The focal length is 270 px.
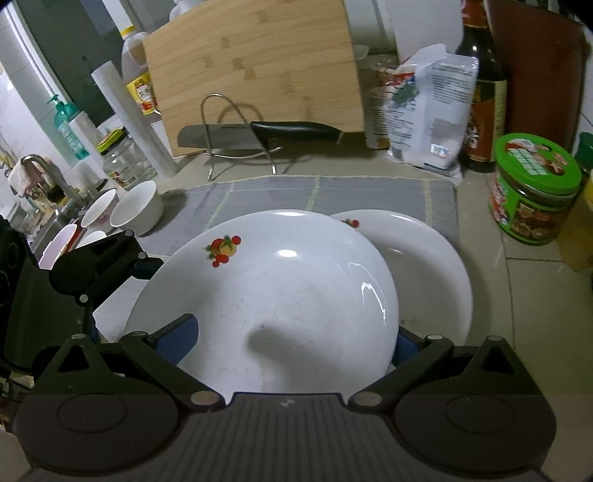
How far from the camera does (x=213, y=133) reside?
1.297ft

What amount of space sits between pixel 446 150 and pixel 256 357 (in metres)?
0.293

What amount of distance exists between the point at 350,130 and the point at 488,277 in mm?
240

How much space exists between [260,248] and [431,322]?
5.72 inches

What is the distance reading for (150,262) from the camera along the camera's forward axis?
197 millimetres

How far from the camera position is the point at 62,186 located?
2.120 feet

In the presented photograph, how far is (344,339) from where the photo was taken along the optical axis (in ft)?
0.455

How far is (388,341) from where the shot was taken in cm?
10.8

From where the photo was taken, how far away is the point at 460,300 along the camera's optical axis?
176 millimetres

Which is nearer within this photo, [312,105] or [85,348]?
[85,348]

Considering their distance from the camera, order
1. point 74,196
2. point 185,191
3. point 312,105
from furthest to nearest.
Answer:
point 74,196 > point 185,191 > point 312,105

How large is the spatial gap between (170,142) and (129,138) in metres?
0.182

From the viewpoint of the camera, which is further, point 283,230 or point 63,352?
point 283,230

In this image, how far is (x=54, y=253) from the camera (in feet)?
2.085

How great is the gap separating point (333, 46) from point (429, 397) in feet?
1.174

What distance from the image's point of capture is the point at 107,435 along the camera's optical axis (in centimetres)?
3.8

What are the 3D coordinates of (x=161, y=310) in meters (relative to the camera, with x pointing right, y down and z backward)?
(-0.087, 0.038, -0.174)

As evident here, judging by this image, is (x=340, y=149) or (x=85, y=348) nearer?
(x=85, y=348)

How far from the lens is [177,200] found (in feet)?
1.525

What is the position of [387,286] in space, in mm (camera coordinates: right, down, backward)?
(47, 15, -124)

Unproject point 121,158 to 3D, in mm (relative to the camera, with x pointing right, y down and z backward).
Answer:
(-378, -220, -517)

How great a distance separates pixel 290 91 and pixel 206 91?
14.2 cm

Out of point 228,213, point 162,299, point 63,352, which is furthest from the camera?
point 228,213
